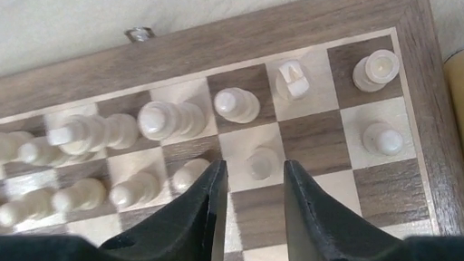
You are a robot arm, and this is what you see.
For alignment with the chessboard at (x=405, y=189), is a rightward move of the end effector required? yes
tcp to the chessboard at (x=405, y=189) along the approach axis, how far 1.3 centimeters
